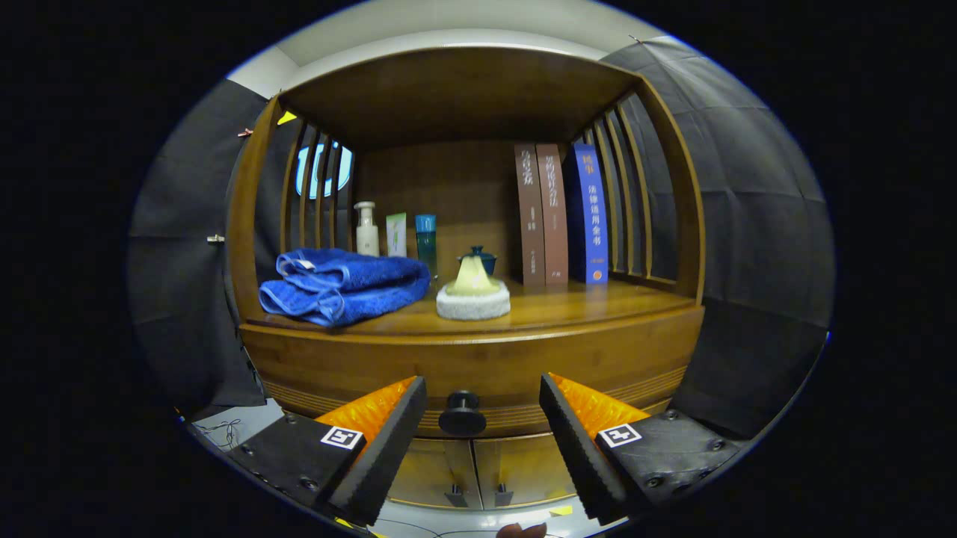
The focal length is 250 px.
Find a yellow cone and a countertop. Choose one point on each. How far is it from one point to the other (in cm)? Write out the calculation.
Yellow cone: at (472, 295), depth: about 22.7 cm
Countertop: at (583, 302), depth: about 25.5 cm
Difference across the image: about 12.1 cm
Depth difference = 25.5 - 22.7 = 2.8 cm
Straight-line distance = sqrt(difference across the image^2 + depth difference^2) = sqrt(12.1^2 + 2.8^2) = 12.4 cm
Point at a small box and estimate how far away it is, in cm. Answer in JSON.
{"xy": [396, 233], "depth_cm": 42.4}
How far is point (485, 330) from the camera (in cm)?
19.3
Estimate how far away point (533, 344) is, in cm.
18.2
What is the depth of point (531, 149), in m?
0.346
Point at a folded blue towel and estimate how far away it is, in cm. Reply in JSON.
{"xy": [340, 286], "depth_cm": 20.8}
